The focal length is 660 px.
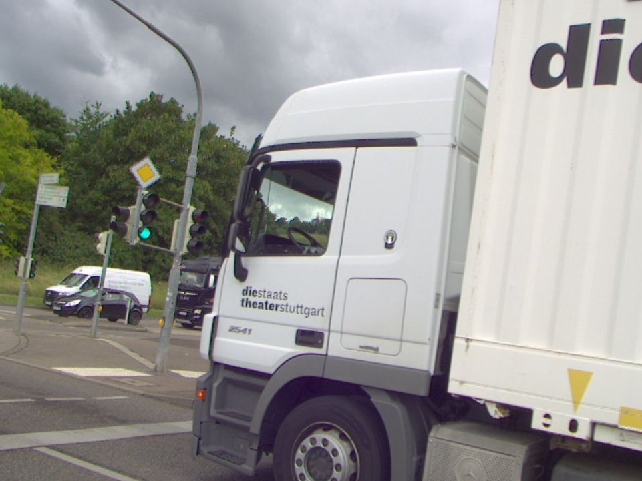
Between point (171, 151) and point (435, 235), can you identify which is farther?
point (171, 151)

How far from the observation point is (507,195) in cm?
464

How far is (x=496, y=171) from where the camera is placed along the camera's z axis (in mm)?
4494

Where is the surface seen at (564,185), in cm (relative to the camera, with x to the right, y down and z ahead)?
(147, -32, 398)

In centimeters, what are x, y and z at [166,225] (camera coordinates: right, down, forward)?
(-1279, -116, 5606)

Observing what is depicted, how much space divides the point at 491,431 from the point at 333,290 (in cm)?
147

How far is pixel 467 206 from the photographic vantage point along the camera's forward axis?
171 inches

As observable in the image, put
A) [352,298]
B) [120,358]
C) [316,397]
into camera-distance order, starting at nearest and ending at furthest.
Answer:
[352,298]
[316,397]
[120,358]

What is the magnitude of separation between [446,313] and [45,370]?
8.70 metres

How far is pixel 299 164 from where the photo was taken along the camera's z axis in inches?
203

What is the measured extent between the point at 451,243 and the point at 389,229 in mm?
481

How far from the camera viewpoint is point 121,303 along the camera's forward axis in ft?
96.0

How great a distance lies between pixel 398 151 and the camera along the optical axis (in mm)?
4712

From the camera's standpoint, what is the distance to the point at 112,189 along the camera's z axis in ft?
186

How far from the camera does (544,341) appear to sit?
387 centimetres

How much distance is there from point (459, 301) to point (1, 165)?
49.8 meters

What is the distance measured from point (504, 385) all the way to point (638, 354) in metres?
0.79

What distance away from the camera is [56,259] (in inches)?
2050

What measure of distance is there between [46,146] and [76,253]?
54.3 ft

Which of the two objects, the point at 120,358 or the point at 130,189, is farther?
the point at 130,189

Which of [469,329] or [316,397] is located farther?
[316,397]

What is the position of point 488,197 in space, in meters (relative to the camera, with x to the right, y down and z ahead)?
(1.14, -0.28, 4.48)

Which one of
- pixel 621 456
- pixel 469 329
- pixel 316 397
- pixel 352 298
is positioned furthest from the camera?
pixel 316 397
